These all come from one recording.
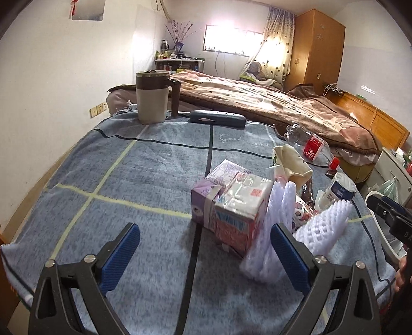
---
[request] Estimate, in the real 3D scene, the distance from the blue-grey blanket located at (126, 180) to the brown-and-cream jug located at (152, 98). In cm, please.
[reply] 22.0 cm
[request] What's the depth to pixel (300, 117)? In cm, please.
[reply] 91.0 cm
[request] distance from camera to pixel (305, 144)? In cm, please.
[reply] 34.6 cm
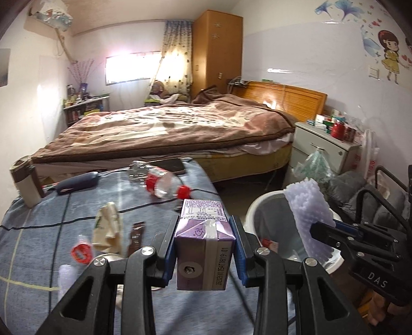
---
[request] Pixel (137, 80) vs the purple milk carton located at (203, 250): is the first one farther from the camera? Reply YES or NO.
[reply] YES
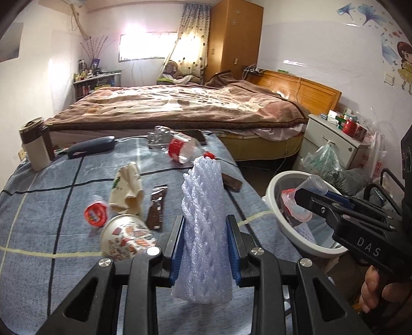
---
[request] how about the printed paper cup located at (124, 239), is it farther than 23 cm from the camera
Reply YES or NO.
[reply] NO
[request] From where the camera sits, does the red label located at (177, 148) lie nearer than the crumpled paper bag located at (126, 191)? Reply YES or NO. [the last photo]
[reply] NO
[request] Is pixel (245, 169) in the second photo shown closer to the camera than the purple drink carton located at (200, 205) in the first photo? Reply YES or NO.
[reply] NO
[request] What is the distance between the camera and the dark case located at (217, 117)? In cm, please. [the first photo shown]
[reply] 40.8 cm
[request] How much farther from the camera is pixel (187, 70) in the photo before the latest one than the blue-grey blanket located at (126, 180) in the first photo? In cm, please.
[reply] 222.2 cm
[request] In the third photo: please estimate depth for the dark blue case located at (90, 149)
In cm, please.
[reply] 34.9 cm
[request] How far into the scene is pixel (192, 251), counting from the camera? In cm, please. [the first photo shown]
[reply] 15.4 cm
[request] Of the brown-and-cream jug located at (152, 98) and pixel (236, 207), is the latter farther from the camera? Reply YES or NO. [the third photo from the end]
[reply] NO
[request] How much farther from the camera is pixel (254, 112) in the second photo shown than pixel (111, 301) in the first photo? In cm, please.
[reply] 115.6 cm
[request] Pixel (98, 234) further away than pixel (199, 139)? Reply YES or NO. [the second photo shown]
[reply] NO
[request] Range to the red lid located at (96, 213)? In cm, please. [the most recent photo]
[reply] 20.4 cm
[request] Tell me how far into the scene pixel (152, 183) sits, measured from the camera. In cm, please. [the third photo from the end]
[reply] 22.6 cm
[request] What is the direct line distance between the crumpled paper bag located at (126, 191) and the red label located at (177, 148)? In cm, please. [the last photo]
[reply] 13.3 cm
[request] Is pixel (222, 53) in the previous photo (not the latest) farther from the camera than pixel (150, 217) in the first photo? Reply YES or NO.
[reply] YES
